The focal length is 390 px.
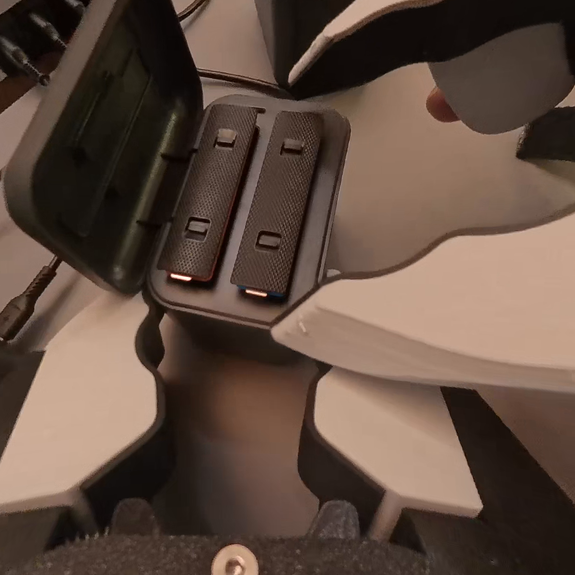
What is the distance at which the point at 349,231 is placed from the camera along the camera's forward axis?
0.167 m

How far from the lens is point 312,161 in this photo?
4.38 inches

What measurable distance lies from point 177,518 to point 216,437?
2.9 cm

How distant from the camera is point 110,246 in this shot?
9.9cm

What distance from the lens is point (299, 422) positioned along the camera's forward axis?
0.137 meters

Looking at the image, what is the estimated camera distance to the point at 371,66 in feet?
0.343

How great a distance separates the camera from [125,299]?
10.3 centimetres

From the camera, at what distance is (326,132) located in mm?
120

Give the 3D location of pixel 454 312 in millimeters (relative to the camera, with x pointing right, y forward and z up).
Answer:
(25, 64, -4)

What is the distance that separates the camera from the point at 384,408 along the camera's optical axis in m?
0.079

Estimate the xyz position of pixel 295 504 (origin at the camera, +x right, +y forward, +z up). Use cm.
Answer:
(0.2, 12.7, -7.2)

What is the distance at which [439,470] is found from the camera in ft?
0.224

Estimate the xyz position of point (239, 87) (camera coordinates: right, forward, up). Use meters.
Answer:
(-0.025, 0.197, 0.099)
